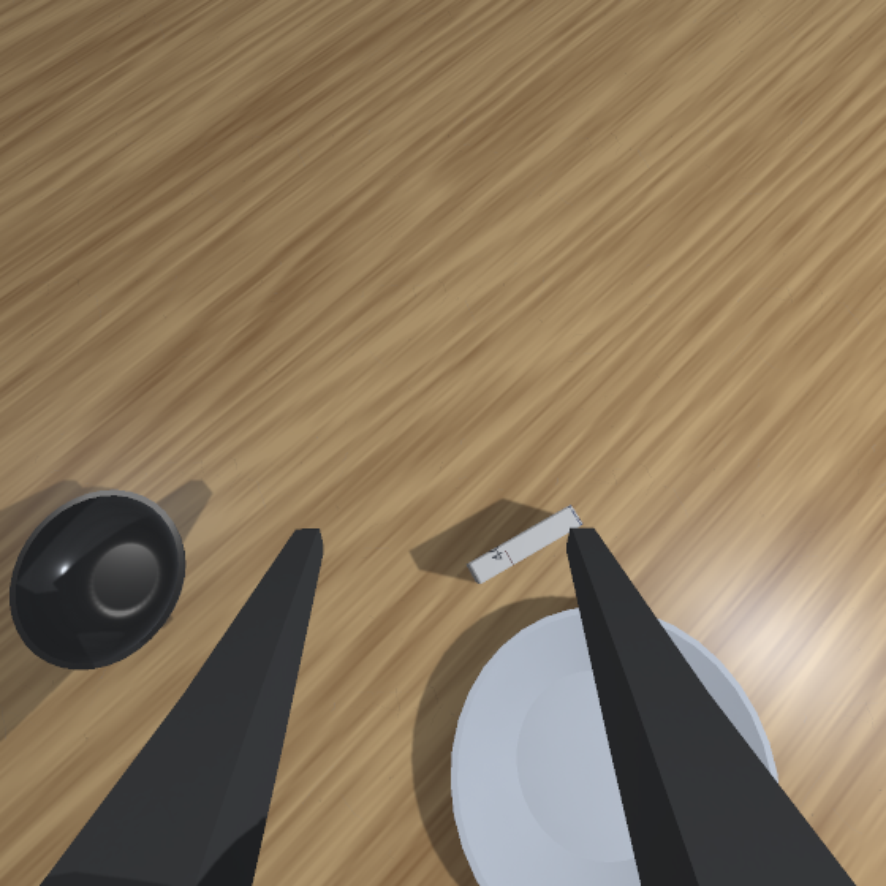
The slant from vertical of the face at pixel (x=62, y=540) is 35°.
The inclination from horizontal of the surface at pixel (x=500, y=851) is 35°.
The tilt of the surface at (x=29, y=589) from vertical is 26°.
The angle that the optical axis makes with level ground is 75°.
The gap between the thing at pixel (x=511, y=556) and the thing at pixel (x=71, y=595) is 14.3 cm.
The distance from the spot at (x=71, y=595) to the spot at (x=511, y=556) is 23.6 cm.
